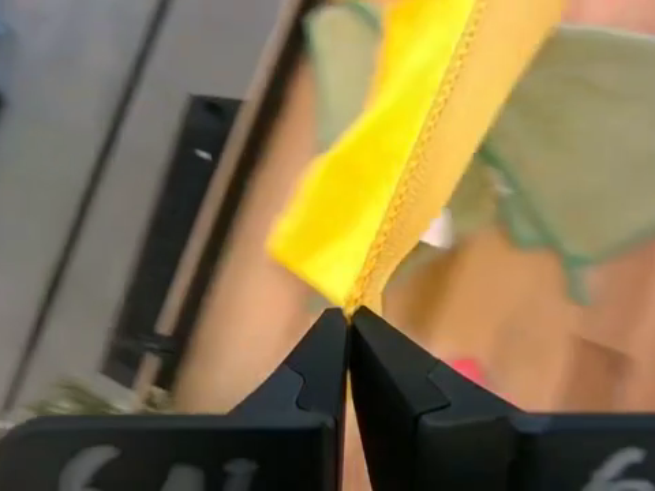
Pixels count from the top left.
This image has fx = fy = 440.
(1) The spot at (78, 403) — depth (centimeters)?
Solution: 29.9
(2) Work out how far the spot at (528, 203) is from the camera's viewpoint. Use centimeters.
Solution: 35.4
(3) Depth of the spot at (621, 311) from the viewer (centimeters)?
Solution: 32.3
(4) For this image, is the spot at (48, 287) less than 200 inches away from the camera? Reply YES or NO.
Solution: YES
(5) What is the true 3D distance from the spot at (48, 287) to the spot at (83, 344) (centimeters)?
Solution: 35.1
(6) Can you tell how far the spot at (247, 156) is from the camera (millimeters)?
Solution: 461
